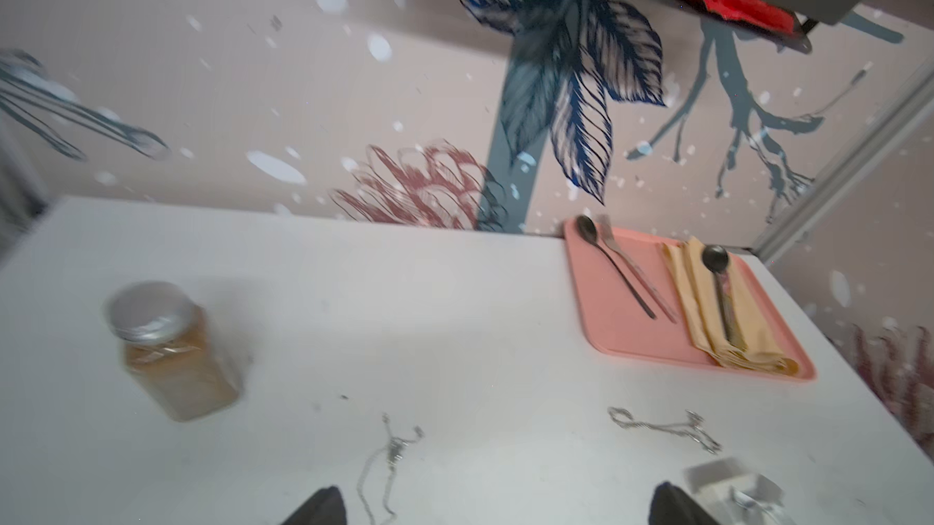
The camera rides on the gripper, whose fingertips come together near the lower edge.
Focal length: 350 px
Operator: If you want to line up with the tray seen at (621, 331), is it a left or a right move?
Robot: right
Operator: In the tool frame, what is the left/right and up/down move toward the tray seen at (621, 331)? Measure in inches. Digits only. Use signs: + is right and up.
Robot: 7.0, -6.7
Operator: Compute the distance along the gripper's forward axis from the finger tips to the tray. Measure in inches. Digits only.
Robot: 14.4
